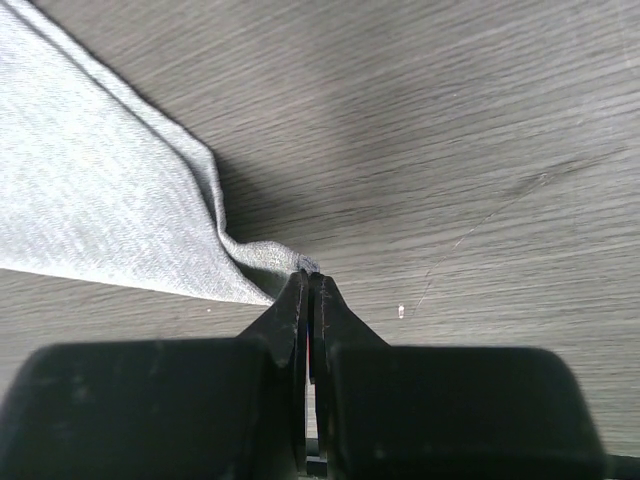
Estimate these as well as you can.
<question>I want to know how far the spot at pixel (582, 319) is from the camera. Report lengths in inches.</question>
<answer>That's 6.4 inches.</answer>
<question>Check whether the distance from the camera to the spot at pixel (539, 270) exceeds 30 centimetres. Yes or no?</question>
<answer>no</answer>
